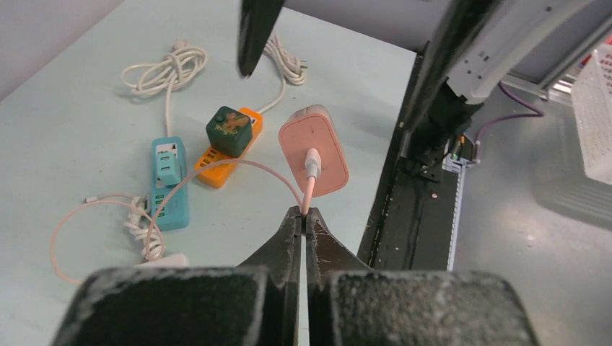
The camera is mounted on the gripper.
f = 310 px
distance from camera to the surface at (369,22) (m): 0.80
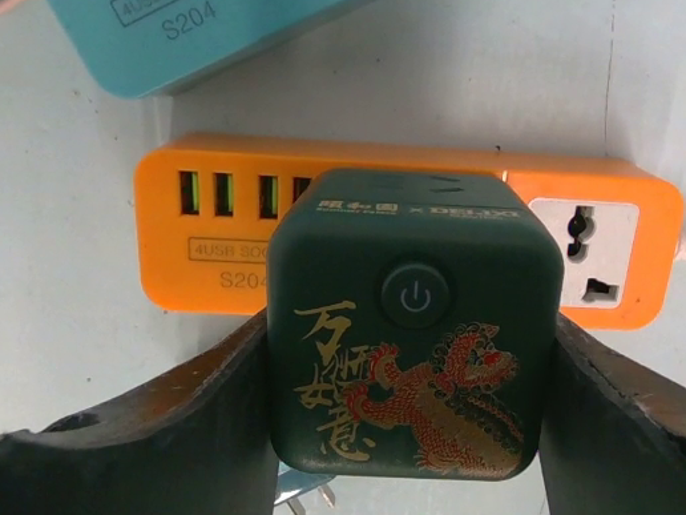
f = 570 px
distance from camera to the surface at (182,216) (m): 0.17
